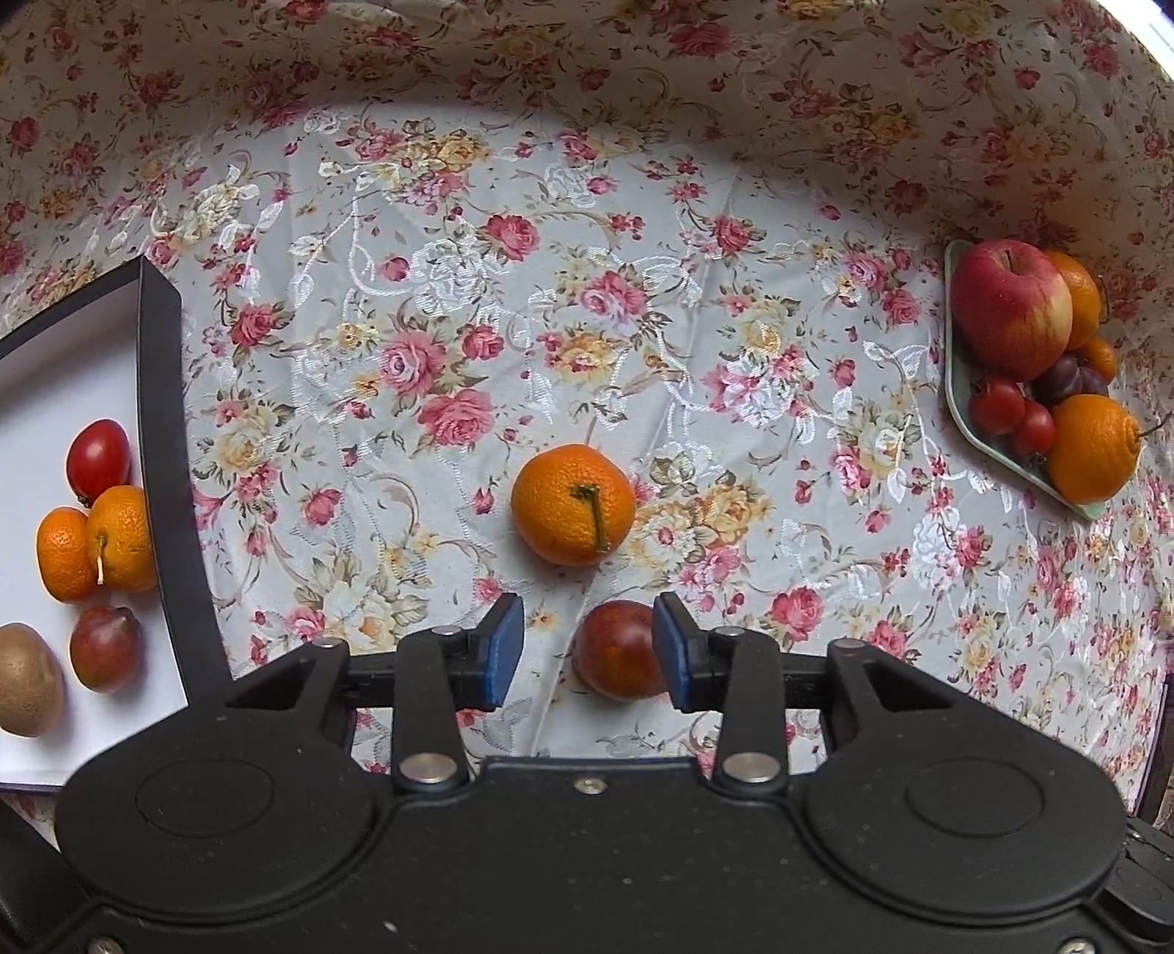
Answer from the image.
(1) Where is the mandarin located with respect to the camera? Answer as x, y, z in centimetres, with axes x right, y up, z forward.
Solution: (-0.6, -0.9, 18.1)
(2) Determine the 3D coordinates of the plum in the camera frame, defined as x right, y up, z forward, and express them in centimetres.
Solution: (0.7, -5.7, 17.5)
